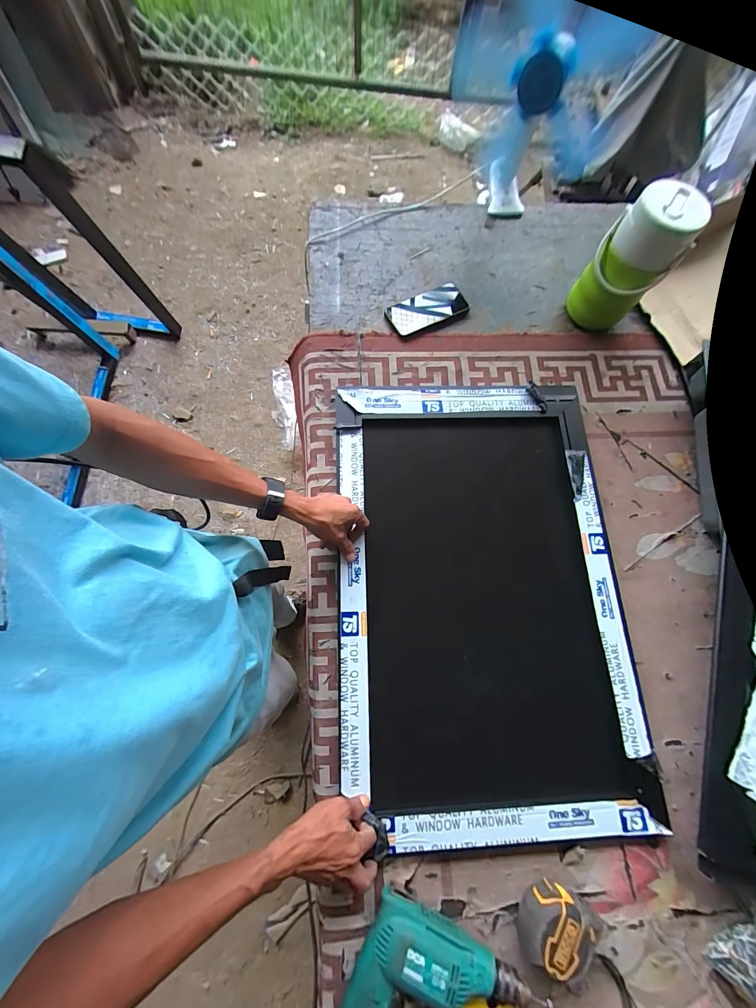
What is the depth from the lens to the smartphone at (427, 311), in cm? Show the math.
Edges: (389, 325), (464, 297)
Physical size parallel to the image plane ≈ 16.6 cm
Apparent size = √((464 − 389)² + (325 − 297)²) = 80 px
Focal length ≈ 340 px
Distance from the camera = focal length × physical size ÷ apparent size = 340 × 16.6 ÷ 80 = 70.6 cm
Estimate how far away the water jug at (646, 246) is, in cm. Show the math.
Edges: (694, 187), (577, 327)
Physical size parallel to the image plane ≈ 33.6 cm
Apparent size = √((694 − 577)² + (327 − 187)²) = 182 px
Distance from the camera = focal length × physical size ÷ apparent size = 340 × 33.6 ÷ 182 = 62.8 cm
